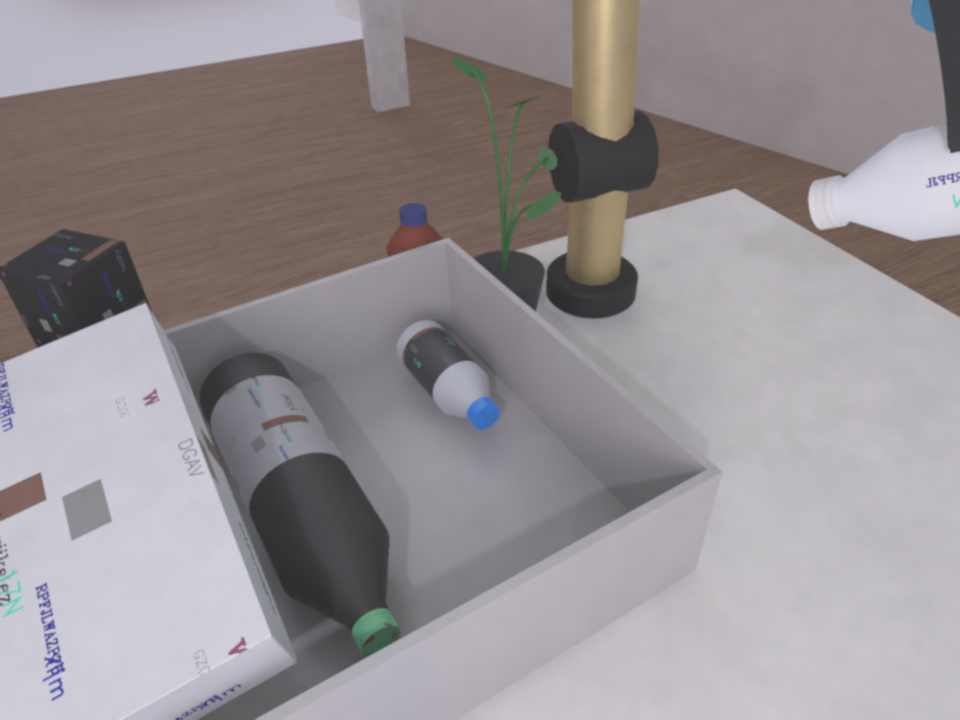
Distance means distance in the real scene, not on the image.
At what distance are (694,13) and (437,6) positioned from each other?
6.222 ft

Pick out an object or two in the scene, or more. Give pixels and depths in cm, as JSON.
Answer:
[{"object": "bottle", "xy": [301, 497], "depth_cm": 54.8}]

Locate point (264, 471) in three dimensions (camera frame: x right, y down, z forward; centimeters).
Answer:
(-17.2, 8.9, 57.7)

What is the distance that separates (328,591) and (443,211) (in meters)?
2.611

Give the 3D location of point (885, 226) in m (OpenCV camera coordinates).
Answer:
(0.226, -0.074, 0.403)

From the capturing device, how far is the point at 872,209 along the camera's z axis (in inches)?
15.81

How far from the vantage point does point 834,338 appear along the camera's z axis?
0.827 m

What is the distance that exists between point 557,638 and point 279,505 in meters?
0.229

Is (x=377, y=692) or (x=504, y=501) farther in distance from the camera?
(x=504, y=501)

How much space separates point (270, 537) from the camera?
1.793 feet

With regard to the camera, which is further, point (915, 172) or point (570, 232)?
point (570, 232)

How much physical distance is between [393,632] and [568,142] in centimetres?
51.2

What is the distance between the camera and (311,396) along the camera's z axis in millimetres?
767

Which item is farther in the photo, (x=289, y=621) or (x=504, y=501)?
(x=504, y=501)

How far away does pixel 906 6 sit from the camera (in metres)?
2.722

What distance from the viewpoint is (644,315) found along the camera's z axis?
872mm

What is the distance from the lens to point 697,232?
40.18 inches

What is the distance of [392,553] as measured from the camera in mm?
611
